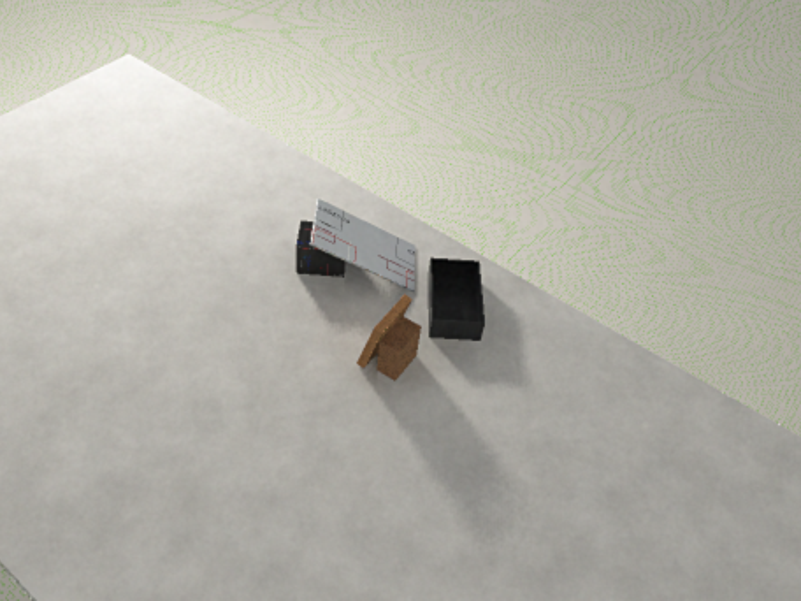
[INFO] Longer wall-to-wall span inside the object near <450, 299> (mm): 121
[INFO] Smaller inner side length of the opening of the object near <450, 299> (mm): 72
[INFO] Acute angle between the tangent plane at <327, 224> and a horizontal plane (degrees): 28
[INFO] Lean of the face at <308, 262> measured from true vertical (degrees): 0
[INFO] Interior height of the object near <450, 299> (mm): 38
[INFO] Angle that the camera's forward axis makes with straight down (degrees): 42
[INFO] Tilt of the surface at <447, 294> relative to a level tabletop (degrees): 0
